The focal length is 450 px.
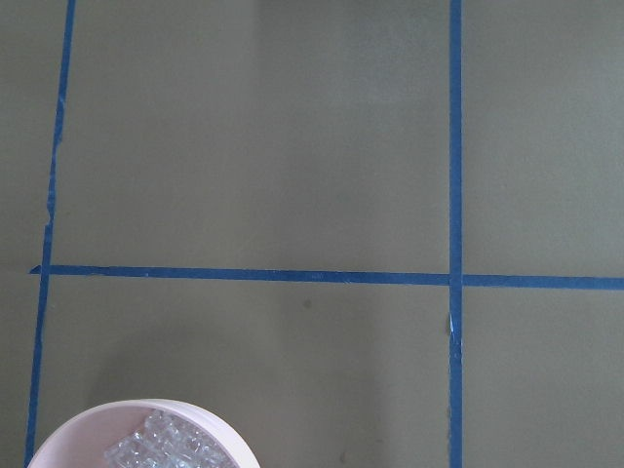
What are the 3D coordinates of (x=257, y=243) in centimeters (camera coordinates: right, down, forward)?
(-5.2, 1.0, 42.6)

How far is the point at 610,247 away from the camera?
373mm

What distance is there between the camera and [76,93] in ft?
1.570

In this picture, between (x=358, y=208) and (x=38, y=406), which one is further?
(x=38, y=406)

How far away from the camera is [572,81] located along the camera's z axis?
1.286ft

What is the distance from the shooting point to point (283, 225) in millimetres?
424

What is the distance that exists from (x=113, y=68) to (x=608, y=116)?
1.565 ft

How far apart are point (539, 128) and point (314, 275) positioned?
0.237 metres

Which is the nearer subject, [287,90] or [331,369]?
[331,369]

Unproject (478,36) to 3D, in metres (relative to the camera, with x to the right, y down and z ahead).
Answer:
(0.150, -0.179, 0.410)

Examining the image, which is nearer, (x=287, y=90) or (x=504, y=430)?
(x=504, y=430)

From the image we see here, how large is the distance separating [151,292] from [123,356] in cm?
6.7

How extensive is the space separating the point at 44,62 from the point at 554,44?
51.5 cm

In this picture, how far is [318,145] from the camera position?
42.6cm

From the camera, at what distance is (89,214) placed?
18.13 inches

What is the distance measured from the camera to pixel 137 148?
18.06 inches

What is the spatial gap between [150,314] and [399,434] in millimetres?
255

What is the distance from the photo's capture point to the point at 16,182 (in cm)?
48.0

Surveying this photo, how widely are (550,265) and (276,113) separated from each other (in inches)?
11.08

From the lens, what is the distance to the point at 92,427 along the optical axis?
35.8 cm

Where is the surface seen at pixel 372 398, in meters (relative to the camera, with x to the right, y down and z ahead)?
(0.052, 0.145, 0.393)
